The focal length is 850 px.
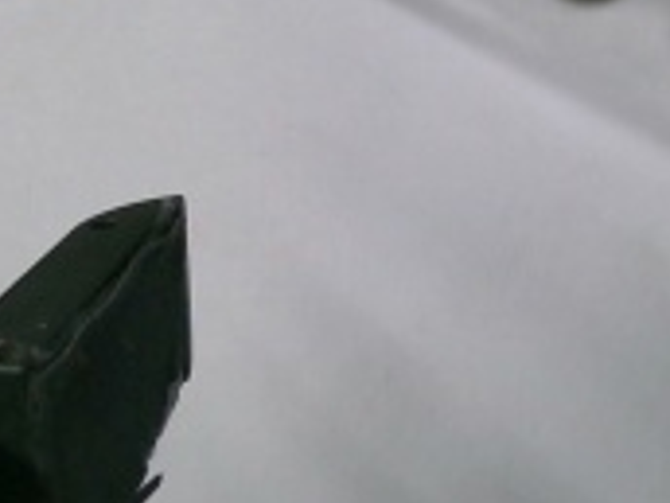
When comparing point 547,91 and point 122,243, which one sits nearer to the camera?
point 122,243

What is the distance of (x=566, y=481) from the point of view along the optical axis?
0.479 feet

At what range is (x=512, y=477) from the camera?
0.15 metres

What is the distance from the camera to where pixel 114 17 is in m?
0.24

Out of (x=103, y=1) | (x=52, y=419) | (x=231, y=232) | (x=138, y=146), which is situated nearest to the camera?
(x=52, y=419)

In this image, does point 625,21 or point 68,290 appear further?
point 625,21

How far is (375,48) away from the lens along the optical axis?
0.716 feet

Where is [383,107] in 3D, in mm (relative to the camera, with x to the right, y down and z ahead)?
(12, -36, 205)

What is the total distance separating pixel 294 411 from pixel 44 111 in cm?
11.4

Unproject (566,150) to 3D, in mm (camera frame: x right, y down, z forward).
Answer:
(53, -23, 188)

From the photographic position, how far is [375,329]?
169 millimetres

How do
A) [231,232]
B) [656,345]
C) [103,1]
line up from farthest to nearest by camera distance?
[103,1] → [231,232] → [656,345]

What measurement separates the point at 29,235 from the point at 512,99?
0.385 feet

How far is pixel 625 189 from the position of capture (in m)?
0.18

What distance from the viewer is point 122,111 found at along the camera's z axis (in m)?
0.22

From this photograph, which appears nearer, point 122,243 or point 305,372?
point 122,243

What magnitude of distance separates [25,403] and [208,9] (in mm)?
191

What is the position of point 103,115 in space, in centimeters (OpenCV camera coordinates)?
(-5.9, -3.5, 22.0)

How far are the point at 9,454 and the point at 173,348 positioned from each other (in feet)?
0.09

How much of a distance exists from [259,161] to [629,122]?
8.7 cm

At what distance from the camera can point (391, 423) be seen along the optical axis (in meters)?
0.16

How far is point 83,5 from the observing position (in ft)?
0.82

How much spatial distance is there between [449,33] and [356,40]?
25mm
